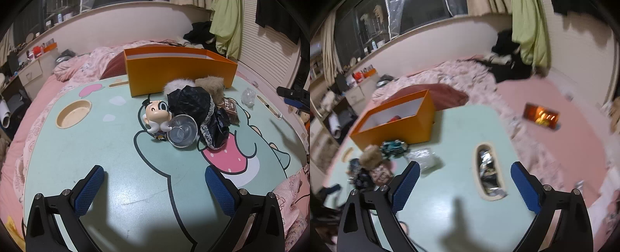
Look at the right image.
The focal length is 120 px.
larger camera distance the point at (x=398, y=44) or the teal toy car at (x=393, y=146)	point at (x=398, y=44)
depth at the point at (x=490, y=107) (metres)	0.295
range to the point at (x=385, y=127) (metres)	0.206
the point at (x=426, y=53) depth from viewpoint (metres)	1.063
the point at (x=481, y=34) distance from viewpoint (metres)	1.044
